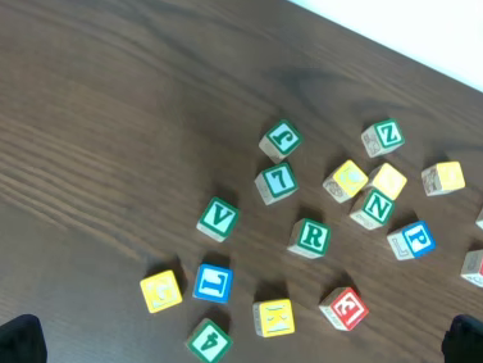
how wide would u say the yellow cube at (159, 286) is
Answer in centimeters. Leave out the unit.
3.0
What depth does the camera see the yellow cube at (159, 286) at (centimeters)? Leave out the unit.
36.9
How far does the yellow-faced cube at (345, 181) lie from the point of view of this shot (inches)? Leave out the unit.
16.9
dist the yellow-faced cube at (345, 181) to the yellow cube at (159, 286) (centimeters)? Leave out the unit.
21.1
